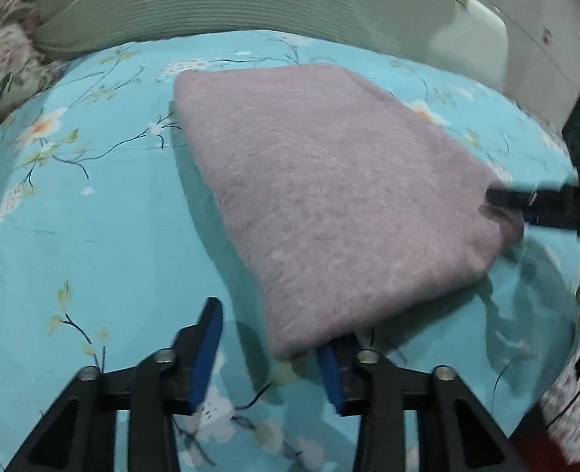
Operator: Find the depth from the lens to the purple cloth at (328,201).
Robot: The purple cloth at (328,201) sits about 131 mm away.
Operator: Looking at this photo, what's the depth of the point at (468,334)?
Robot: It's 145 mm away.
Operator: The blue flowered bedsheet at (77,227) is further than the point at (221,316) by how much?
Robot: The gap is 42 mm.
